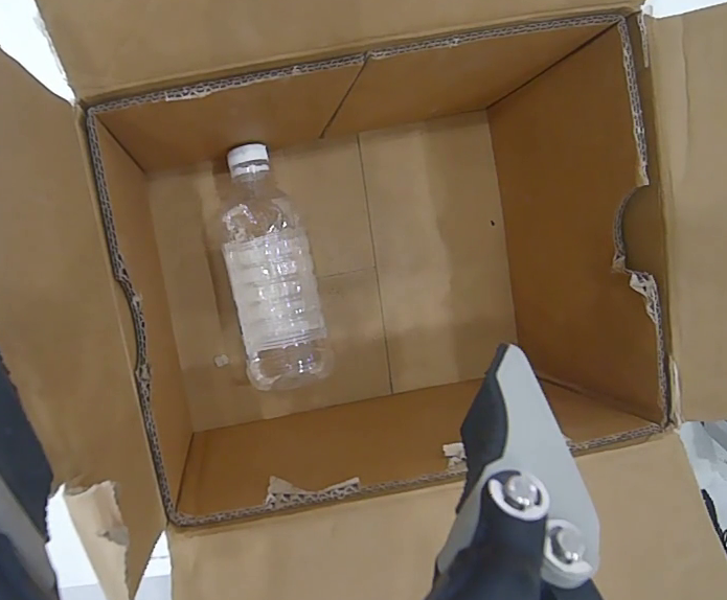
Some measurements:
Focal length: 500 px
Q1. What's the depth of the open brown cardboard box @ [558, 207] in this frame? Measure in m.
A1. 0.388 m

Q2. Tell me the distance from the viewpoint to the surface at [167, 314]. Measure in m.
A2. 0.376 m

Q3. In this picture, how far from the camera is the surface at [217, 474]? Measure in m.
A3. 0.309 m

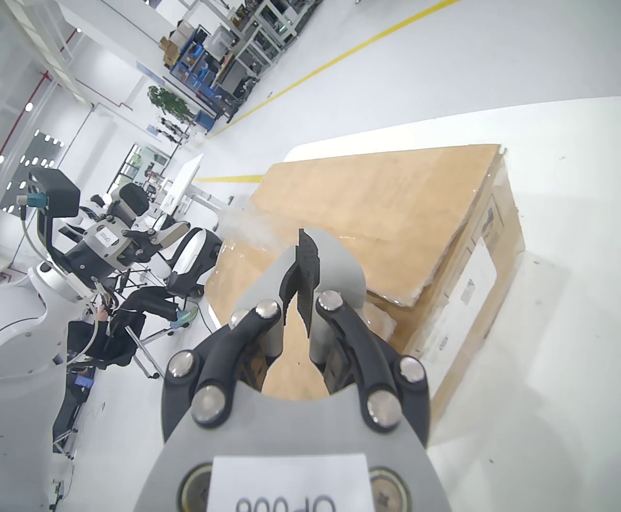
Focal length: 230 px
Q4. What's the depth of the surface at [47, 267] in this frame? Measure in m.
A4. 0.265 m

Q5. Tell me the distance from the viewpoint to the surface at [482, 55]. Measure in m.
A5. 1.075 m

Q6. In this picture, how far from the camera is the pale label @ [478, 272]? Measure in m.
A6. 0.154 m

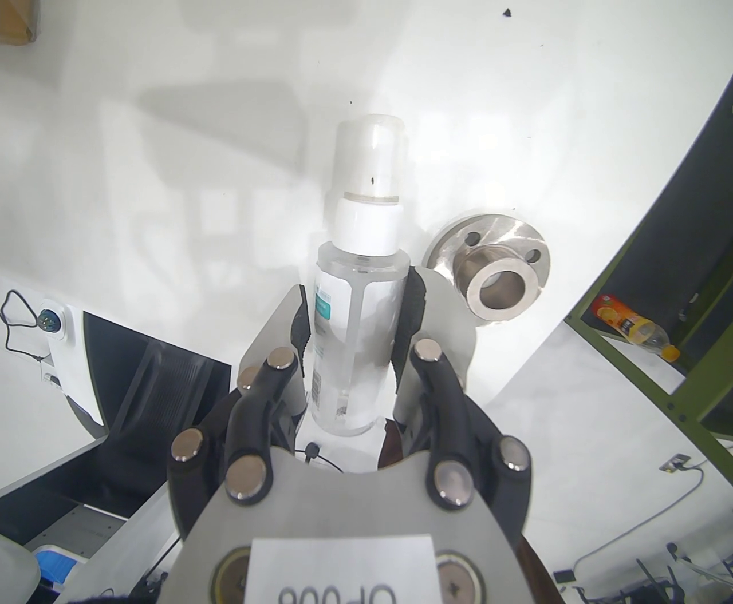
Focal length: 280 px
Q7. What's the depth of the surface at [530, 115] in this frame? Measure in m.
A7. 0.104 m

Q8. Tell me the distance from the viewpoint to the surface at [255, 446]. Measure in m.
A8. 0.063 m

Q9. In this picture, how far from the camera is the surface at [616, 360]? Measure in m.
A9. 0.512 m

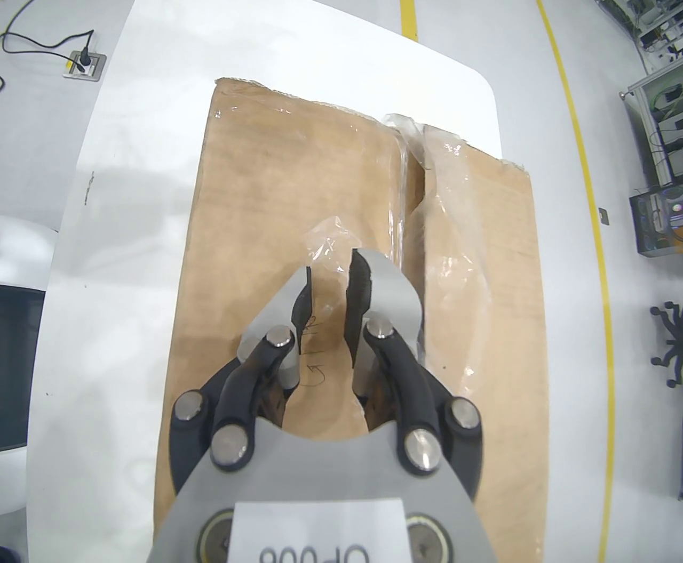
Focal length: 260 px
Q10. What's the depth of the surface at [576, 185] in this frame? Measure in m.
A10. 1.570 m

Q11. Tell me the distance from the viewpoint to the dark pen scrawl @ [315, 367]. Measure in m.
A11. 0.126 m

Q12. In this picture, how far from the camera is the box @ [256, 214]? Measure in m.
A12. 0.129 m

